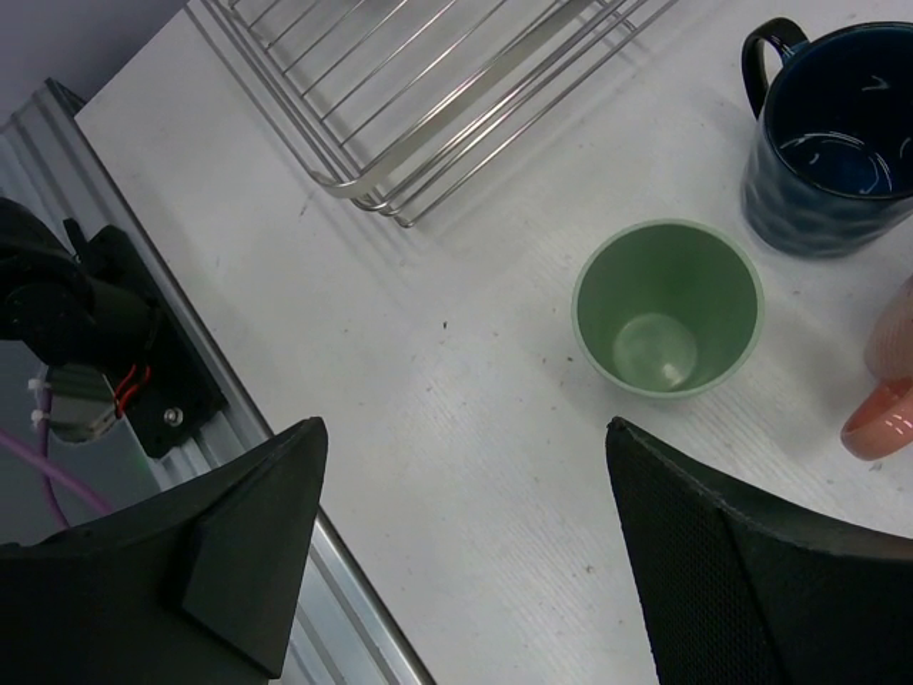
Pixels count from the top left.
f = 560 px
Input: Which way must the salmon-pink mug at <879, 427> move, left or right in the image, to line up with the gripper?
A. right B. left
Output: B
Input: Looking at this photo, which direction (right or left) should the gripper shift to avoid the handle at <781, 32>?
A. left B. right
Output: A
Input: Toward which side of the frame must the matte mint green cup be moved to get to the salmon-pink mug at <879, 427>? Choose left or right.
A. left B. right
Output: B
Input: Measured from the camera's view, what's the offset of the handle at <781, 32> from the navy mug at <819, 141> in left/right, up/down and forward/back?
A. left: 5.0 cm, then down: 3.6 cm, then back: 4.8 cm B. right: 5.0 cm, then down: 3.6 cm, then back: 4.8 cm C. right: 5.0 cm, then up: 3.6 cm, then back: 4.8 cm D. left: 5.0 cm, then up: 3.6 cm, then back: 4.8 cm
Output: D
